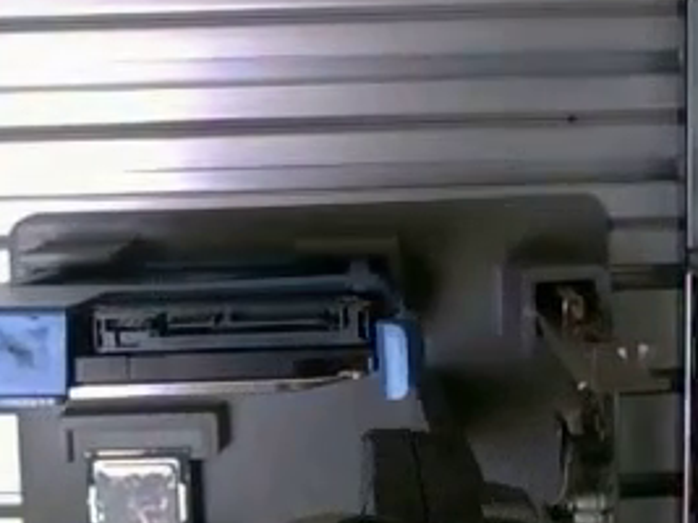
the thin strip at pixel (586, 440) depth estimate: 33 cm
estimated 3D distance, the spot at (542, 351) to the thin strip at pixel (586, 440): 6 cm
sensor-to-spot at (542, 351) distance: 38 cm
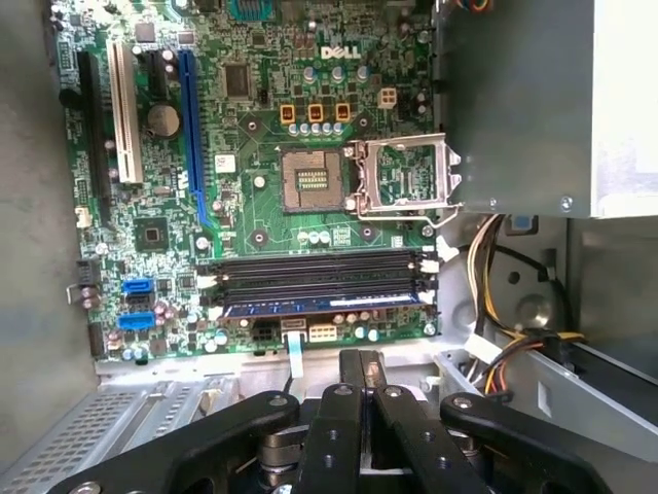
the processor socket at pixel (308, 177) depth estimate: 28 cm
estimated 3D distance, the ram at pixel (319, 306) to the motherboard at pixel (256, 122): 13 cm
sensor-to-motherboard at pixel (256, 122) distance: 27 cm
